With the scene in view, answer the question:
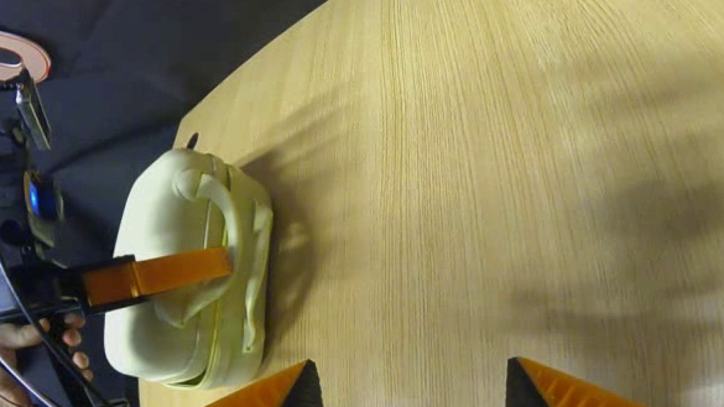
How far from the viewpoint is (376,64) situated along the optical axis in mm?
450

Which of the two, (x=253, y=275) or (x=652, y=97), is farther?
(x=253, y=275)

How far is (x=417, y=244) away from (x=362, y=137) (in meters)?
0.157

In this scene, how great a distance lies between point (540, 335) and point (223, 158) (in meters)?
0.555

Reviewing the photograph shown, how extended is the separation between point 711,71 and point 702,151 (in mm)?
82

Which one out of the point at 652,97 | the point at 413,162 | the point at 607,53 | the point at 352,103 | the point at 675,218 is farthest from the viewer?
the point at 352,103

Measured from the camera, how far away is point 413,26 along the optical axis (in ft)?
1.407

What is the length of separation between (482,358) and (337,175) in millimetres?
262

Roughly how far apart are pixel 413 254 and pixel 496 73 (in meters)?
0.204

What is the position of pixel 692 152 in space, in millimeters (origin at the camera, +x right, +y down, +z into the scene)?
(230, -41, 205)

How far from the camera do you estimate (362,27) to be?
1.626ft

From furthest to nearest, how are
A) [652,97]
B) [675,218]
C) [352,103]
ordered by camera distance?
[352,103]
[652,97]
[675,218]

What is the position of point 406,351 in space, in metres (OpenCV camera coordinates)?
(0.035, 0.141, 0.308)

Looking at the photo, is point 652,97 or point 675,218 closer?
point 675,218

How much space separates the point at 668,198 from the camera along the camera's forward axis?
211 mm

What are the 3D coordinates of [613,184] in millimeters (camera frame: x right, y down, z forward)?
(178, -15, 242)

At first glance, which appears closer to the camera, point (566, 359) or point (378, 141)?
point (566, 359)

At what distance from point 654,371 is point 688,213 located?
123mm

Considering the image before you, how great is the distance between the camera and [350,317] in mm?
358

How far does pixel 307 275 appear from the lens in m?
0.411

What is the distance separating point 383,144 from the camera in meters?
0.401

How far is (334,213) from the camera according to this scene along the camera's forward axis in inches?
16.31

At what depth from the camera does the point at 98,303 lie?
0.839 ft
